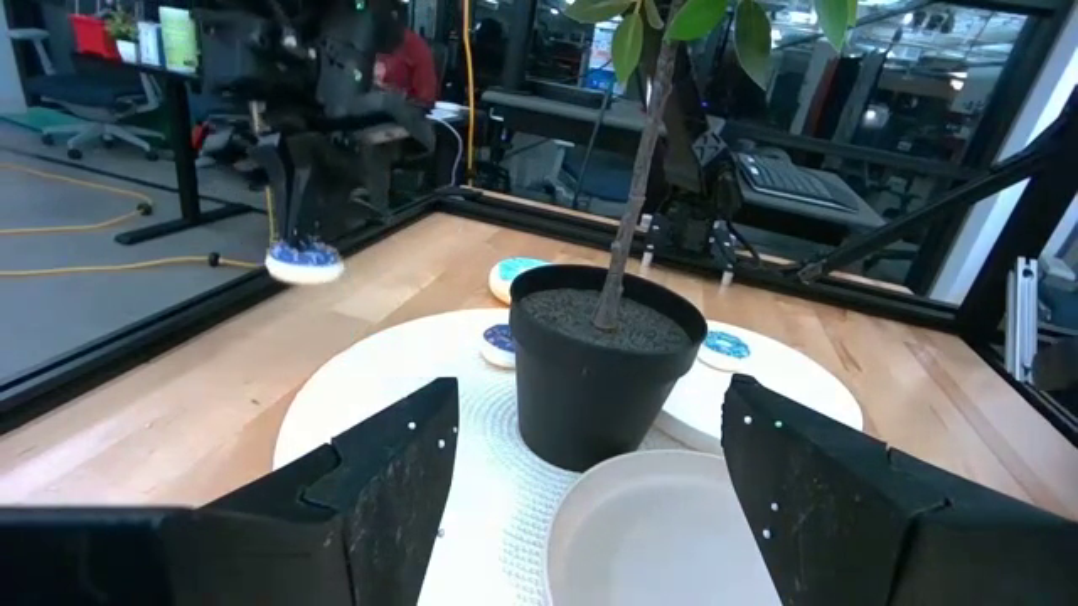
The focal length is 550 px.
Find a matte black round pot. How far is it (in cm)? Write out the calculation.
Pixel: (593, 388)
Edge pixels: (516, 367), (689, 367)
Apparent span = 689 − 516 = 173 px
Real span ≈ 10.2 cm
Distance from the camera = focal length × real span / apparent span = 550 × 10.2 / 173 = 32.4 cm
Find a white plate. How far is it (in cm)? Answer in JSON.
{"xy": [649, 539], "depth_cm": 29.6}
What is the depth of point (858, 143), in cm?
330.2
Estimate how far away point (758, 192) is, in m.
0.875
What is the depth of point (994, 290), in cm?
65.7
